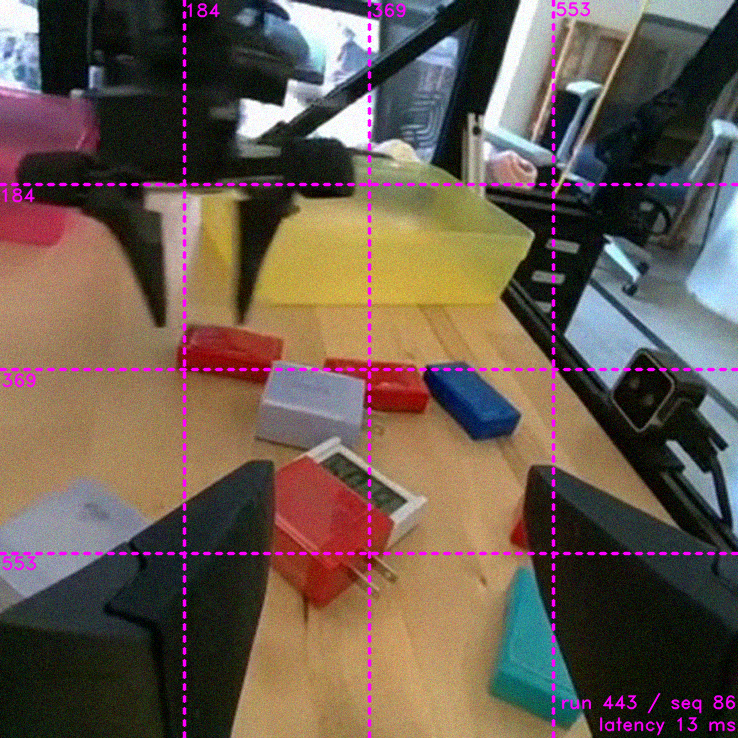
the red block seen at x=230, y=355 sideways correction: left by 7.6 centimeters
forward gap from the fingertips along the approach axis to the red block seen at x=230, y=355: 28.9 centimeters
